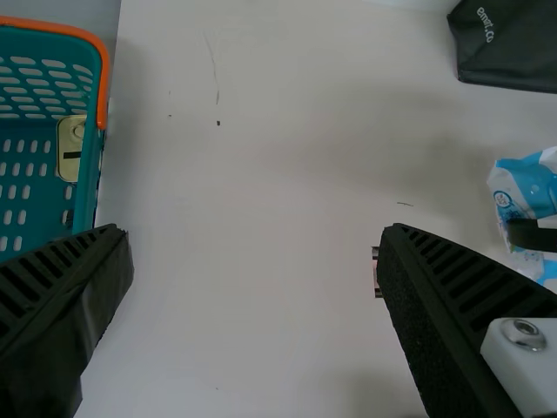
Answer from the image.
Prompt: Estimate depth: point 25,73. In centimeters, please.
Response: 41.5cm.

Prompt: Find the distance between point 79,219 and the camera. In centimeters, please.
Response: 31.0cm.

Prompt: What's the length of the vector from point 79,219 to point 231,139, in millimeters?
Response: 190mm.

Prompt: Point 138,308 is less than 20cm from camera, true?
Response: No.

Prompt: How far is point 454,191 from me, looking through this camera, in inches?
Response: 18.0in.

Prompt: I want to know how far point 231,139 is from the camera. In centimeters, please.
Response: 41.8cm.

